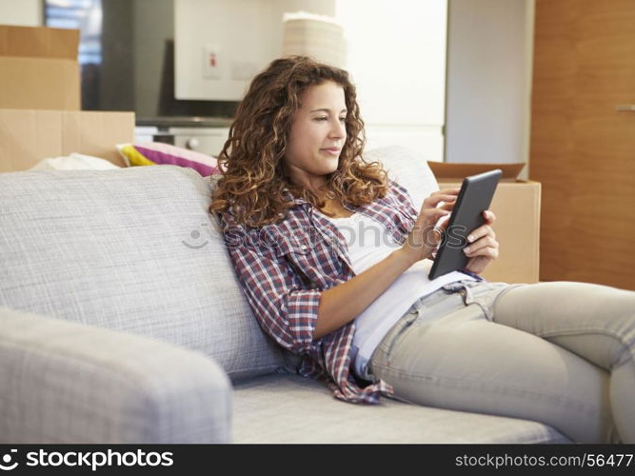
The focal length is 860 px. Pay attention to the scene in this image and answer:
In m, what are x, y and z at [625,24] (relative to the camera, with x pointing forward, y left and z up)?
(4.25, -1.52, 1.06)

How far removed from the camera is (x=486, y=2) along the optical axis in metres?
4.52

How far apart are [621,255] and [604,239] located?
0.14 m

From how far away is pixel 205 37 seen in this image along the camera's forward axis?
160 inches

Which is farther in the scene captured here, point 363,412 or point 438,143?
point 438,143

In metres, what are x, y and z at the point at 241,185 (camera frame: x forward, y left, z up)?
(1.63, 0.14, 0.10)

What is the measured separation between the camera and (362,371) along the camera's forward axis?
152 cm

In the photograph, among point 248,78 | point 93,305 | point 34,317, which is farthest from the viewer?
point 248,78

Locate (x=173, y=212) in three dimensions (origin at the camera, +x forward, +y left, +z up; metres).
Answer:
(1.54, 0.26, 0.05)

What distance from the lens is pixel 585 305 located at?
4.68 feet

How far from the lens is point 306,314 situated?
1486mm

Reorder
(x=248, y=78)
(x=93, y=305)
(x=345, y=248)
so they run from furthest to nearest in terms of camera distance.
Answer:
(x=248, y=78), (x=345, y=248), (x=93, y=305)

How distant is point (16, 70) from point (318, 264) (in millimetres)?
1452

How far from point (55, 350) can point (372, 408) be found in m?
0.59

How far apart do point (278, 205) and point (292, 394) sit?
0.37 m

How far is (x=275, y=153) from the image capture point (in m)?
1.69

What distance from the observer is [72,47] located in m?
2.65

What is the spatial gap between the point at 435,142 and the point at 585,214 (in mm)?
933

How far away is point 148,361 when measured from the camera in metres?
0.89

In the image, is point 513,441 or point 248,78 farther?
point 248,78

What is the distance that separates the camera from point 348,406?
1.39 meters

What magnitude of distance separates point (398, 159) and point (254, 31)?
2.47 meters

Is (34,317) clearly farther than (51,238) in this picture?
No
